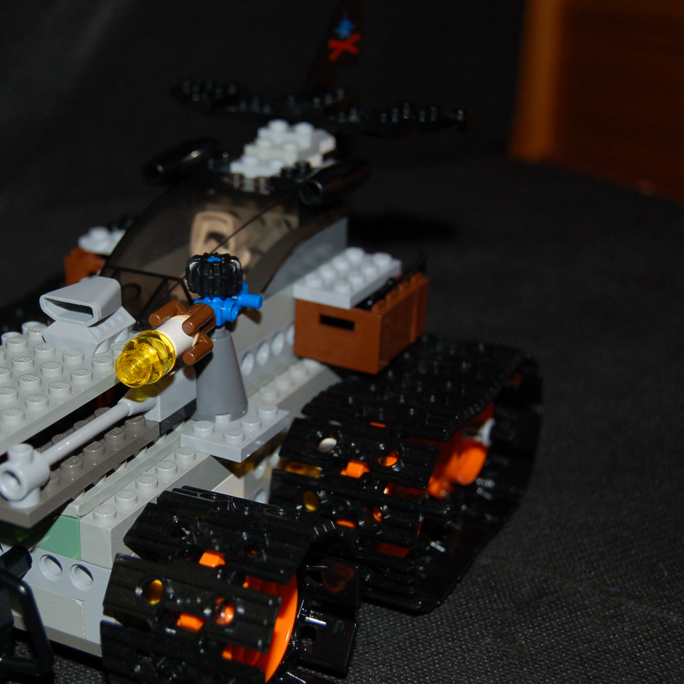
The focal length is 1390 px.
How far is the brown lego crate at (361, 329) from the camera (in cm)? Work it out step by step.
Edges: (293, 347), (426, 316)
Actual span ≈ 3.6 cm
Apparent span = √((426 - 293)² + (347 - 316)²) = 137 px
Depth = focal length × actual span / apparent span = 1390 × 3.6 / 137 = 36.5 cm
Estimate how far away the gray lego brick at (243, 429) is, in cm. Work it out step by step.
Edges: (180, 446), (283, 410)
Actual span ≈ 2.6 cm
Apparent span = √((283 - 180)² + (446 - 410)²) = 109 px
Depth = focal length × actual span / apparent span = 1390 × 2.6 / 109 = 33.2 cm
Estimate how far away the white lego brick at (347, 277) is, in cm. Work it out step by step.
Edges: (293, 294), (401, 263)
Actual span ≈ 3.0 cm
Apparent span = √((401 - 293)² + (294 - 263)²) = 112 px
Depth = focal length × actual span / apparent span = 1390 × 3.0 / 112 = 37.2 cm
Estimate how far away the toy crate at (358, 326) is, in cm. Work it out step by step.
Edges: (293, 346), (425, 316)
Actual span ≈ 3.6 cm
Apparent span = √((425 - 293)² + (346 - 316)²) = 135 px
Depth = focal length × actual span / apparent span = 1390 × 3.6 / 135 = 37.1 cm
